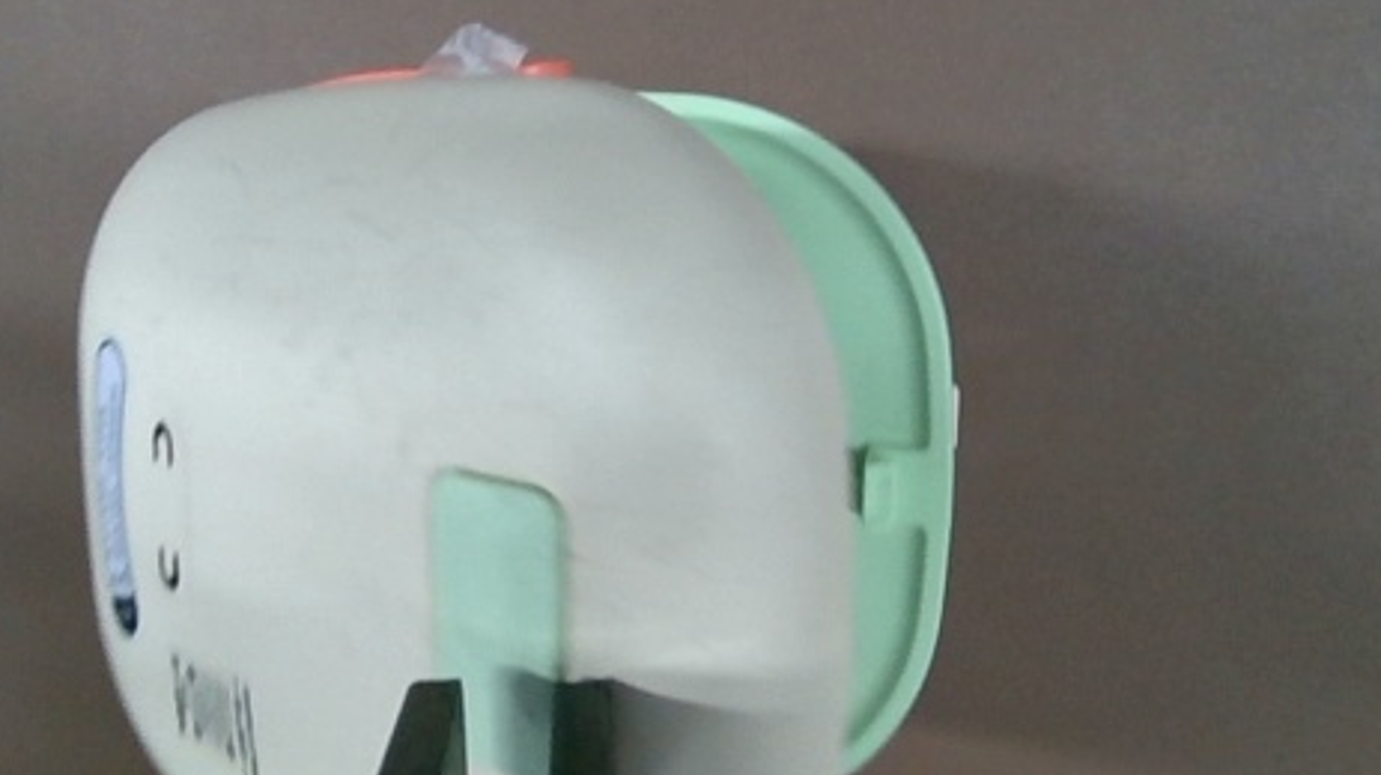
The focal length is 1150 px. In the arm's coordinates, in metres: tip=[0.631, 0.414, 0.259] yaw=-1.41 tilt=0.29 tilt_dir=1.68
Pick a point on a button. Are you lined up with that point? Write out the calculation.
Button: pixel (502, 570)
Where the gripper would land: (516, 715)
Gap right in the image ≈ -0.003 m
Gap up in the image ≈ 0.019 m
Image right, in the arm's axes = (cos(yaw), sin(yaw)) = (cos(-1.41), sin(-1.41)) = (0.160, -0.987)
Image up, in the arm's axes = (-sin(yaw), cos(yaw)) = (0.987, 0.160)
Move = gap right × image right + gap up × image up = -0.003 × (0.160, -0.987) + 0.019 × (0.987, 0.160) = (0.018, 0.006) m
Goal = tip + move = (0.631, 0.414) + (0.018, 0.006) = (0.649, 0.420) m
Distance to move = √(0.018² + 0.006²) = 0.019 m
Lined up (within 0.02 m)? 0.019 < 0.02, so yes
